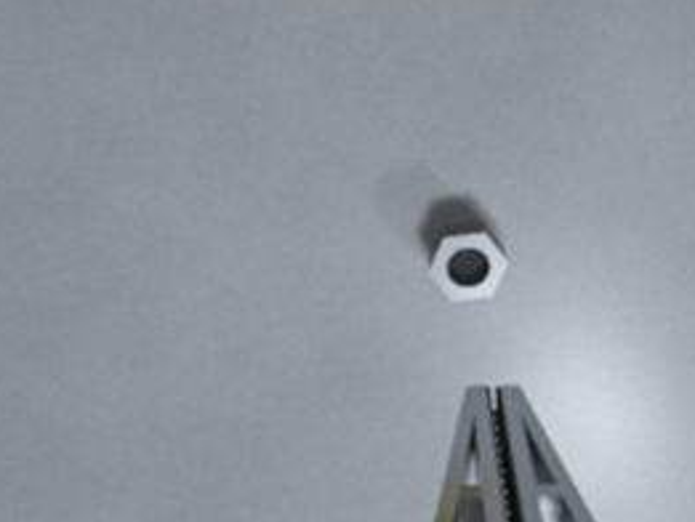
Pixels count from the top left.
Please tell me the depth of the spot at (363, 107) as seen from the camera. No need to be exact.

~202 mm

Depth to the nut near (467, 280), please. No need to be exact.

~214 mm

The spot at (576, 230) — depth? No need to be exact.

~211 mm

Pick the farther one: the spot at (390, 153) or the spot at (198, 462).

The spot at (198, 462)

